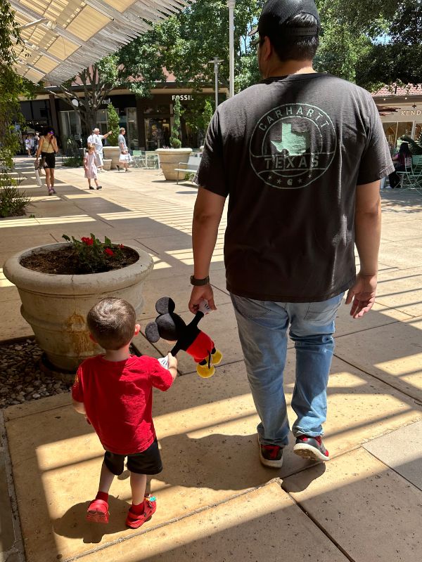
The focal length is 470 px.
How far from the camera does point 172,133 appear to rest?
26.5m

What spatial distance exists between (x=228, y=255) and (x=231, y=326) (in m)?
2.15

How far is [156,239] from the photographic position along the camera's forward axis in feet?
24.8

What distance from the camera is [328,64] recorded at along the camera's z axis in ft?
78.3

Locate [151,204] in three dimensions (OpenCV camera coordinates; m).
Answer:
(-1.48, -1.92, 11.59)

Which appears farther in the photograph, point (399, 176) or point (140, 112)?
point (140, 112)

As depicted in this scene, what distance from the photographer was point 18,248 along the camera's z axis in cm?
690

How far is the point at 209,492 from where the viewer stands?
2229 millimetres

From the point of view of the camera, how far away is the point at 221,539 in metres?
1.96

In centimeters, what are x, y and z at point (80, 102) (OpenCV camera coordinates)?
(-852, -1169, 3038)

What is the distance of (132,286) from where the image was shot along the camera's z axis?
128 inches

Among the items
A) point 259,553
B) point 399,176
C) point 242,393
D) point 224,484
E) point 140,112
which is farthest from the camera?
point 140,112

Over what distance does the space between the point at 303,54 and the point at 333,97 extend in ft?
0.80

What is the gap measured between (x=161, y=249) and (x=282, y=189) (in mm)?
5199

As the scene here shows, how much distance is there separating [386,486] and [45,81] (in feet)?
84.5

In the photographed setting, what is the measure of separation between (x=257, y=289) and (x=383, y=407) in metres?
1.43

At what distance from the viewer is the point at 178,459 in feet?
8.11

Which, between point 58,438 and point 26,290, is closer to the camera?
point 58,438

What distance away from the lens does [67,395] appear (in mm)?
3104

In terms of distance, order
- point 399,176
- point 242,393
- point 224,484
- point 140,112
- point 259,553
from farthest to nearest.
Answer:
point 140,112 → point 399,176 → point 242,393 → point 224,484 → point 259,553

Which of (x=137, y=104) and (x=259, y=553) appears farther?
(x=137, y=104)

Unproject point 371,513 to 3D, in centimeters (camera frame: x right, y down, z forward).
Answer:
(71, 103, 207)

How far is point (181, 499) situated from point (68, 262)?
201 cm
